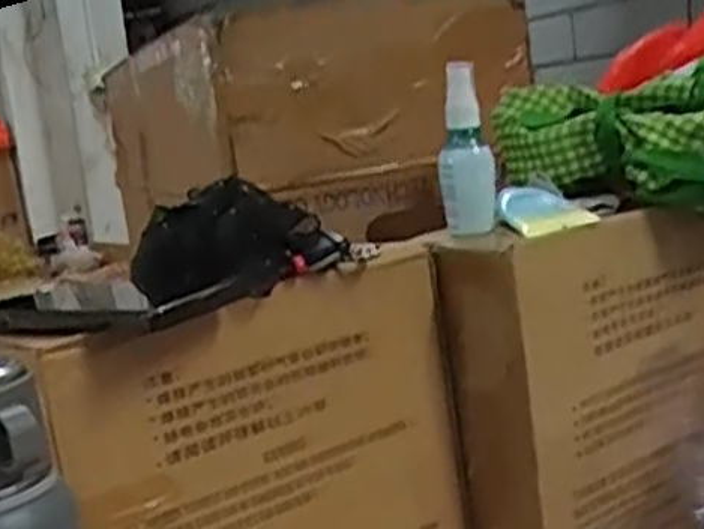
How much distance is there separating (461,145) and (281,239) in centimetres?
16.4

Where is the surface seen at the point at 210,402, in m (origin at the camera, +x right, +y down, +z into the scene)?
(-0.083, 0.081, 0.578)

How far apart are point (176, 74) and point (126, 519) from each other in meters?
0.499

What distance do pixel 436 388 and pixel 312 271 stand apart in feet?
0.436

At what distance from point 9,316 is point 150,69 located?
0.483 meters

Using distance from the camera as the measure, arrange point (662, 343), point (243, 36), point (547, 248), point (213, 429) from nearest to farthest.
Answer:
point (213, 429) < point (547, 248) < point (662, 343) < point (243, 36)

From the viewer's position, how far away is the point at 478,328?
0.667 metres

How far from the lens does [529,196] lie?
72.6 centimetres

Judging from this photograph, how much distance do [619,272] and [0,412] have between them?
0.429 m

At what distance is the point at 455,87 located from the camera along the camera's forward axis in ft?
2.257

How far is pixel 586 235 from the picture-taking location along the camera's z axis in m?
0.667

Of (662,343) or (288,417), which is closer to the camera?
(288,417)

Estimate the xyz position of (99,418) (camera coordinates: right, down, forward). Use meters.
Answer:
(-0.140, 0.086, 0.546)

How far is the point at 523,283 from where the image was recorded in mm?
634

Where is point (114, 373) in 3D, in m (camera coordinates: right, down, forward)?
(-0.132, 0.061, 0.547)

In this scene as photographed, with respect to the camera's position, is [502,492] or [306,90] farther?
[306,90]

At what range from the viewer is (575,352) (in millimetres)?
667

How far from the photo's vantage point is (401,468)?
0.664 meters

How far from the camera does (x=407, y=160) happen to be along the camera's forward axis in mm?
899

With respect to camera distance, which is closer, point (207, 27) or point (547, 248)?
point (547, 248)

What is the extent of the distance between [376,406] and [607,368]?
6.60 inches

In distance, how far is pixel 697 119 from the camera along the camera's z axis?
0.684m

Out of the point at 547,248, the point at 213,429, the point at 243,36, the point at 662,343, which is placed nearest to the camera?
the point at 213,429
